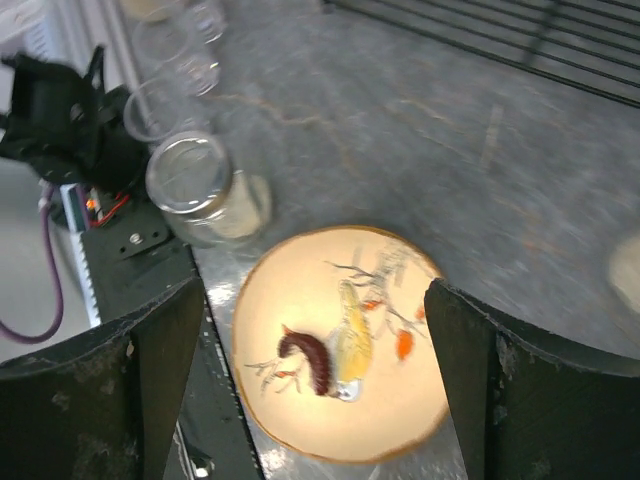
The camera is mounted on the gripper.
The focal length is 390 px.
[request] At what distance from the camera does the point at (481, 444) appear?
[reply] about 100 millimeters
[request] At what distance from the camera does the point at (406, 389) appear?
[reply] about 326 millimeters
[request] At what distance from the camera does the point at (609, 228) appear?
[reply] about 332 millimeters
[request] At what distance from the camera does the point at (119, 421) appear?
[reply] about 86 millimeters
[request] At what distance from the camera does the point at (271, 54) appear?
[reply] about 431 millimeters
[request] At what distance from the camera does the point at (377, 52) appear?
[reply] about 405 millimeters
